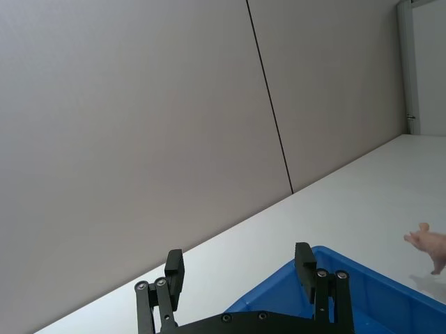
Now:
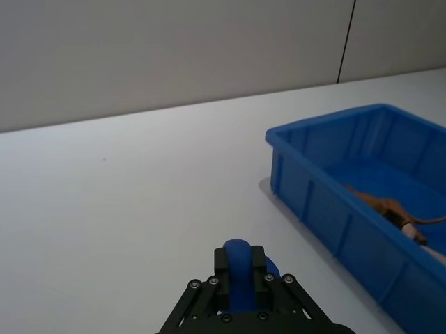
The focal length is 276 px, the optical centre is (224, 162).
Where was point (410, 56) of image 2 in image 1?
[349, 146]
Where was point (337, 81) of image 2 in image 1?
[292, 191]
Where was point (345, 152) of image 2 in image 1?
[299, 308]
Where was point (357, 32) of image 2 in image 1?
[291, 149]
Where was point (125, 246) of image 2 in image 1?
out of view
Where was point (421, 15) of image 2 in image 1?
[340, 116]
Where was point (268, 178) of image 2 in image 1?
out of view
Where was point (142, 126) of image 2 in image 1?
[112, 318]
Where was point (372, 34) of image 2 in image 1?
[306, 145]
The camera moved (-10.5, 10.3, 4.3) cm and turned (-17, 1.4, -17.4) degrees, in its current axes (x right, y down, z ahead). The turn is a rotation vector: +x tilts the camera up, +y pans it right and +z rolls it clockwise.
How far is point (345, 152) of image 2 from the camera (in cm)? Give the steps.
In image 1: (299, 308)
Lens distortion: small
Corrected for the turn = (299, 308) rotated by (17, -1.4, 17.4) degrees = (254, 228)
Disparity in x = 254 - 345 = -91 px
Pixels from centre = 254 - 224 = 30 px
Depth = (focal length * move right - pixels from centre * move ahead) / disparity = (276 * (-10.5) - 30 * 4.3) / (-91) = (-2898 - 129) / (-91) = -3027 / (-91) = 33.3 cm
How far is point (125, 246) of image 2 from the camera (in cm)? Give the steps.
In image 1: out of view, so can't triangulate
Depth ~ 23.5 cm
